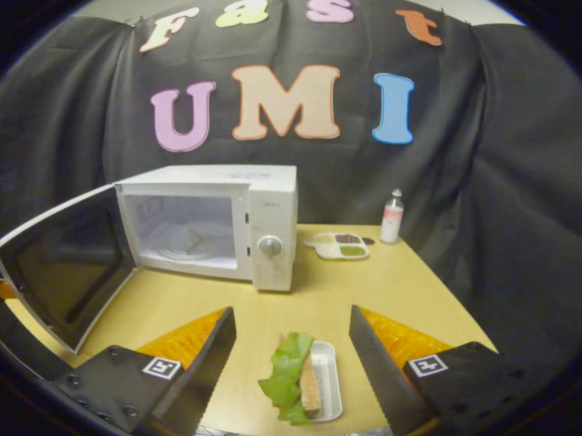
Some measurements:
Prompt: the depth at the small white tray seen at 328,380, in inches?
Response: 9.6 inches

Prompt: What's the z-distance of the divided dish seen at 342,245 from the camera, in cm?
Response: 67.7 centimeters

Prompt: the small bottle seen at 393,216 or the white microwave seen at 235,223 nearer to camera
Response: the white microwave

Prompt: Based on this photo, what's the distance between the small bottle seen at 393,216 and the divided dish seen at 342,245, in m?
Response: 0.194 meters

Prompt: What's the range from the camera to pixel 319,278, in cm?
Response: 52.3 centimeters

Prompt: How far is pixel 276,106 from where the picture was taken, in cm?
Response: 66.9 centimeters

